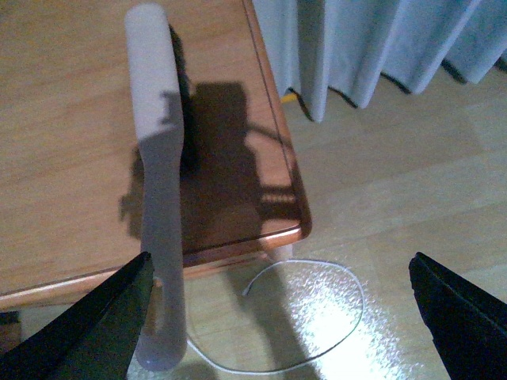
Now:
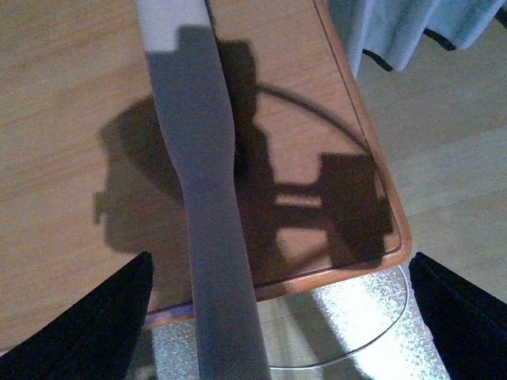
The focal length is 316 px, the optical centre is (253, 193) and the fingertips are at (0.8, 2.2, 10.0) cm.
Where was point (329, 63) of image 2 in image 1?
[264, 95]
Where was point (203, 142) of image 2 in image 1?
[160, 143]
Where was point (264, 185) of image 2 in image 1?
[208, 179]
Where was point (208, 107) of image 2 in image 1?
[167, 121]
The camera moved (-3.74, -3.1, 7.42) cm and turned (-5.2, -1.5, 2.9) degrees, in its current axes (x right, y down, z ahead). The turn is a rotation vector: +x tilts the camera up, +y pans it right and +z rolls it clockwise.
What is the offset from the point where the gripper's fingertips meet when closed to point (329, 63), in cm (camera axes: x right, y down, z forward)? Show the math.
In image 1: (264, 95)
Lens distortion: small
Corrected for the turn = (264, 95) rotated by (5.2, 1.5, -2.9) degrees = (267, 62)
Disparity in x = 267 - 329 = -62 px
Pixels from centre = 267 - 253 = 14 px
Depth = (focal length * move right - pixels from centre * move ahead) / disparity = (316 * (-3.74) - 14 * 7.42) / (-62) = (-1181.84 - 103.88) / (-62) = -1285.72 / (-62) = 20.7 cm
Right of the camera = (x - centre x) * depth / focal length = (329 - 253) * 20.7 / 316 = 5.0 cm
Down from the camera = (y - centre y) * depth / focal length = (63 - 193) * 20.7 / 316 = -8.5 cm
From the fingertips = (right, down, depth) - fingertips = (5.0, -8.5, 20.7) - (0.8, 2.2, 10.0) = (4.2, -10.7, 10.7) cm
Would the fingertips close on that exact spot? no
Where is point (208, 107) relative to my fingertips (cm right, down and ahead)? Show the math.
In image 1: (167, 121)
Lens distortion: small
Corrected for the turn = (167, 121) rotated by (5.2, 1.5, -2.9) degrees = (170, 95)
Disparity in x = 170 - 208 = -38 px
Pixels from centre = 170 - 253 = -83 px
Depth = (focal length * move right - pixels from centre * move ahead) / disparity = (316 * (-3.74) - (-83) * 7.42) / (-38) = (-1181.84 - (-615.86)) / (-38) = -565.98 / (-38) = 14.9 cm
Right of the camera = (x - centre x) * depth / focal length = (208 - 253) * 14.9 / 316 = -2.1 cm
Down from the camera = (y - centre y) * depth / focal length = (107 - 193) * 14.9 / 316 = -4.1 cm
From the fingertips = (right, down, depth) - fingertips = (-2.1, -4.1, 14.9) - (0.8, 2.2, 10.0) = (-2.9, -6.3, 4.9) cm
Would the fingertips close on that exact spot? no
